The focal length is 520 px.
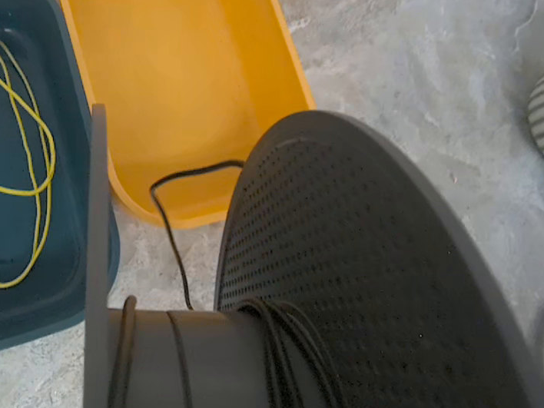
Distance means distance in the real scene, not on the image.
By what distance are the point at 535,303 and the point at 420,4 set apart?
0.263 m

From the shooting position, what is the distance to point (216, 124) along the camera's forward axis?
1.455ft

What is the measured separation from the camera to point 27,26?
364mm

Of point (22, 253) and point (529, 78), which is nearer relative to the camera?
point (22, 253)

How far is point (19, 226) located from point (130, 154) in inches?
4.10

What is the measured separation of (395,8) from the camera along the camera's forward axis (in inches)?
21.46

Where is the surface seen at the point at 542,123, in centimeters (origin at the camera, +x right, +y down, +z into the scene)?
(21.5, -6.9, 54.9)

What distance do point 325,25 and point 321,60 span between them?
3.3 centimetres

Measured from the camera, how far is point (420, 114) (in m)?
0.535

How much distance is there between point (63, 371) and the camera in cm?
36.4

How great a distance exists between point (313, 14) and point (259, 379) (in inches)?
16.47

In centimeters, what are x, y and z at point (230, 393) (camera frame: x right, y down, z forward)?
(-1.2, 4.5, 14.0)

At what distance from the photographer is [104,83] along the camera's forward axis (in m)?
0.404

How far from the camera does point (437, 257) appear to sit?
111 mm

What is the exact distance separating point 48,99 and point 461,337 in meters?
0.352

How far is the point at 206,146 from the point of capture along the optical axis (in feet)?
1.432

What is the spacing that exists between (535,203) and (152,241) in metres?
0.350

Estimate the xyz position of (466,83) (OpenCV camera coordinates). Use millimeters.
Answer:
(166, -107, 562)

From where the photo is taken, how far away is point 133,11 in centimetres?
42.5
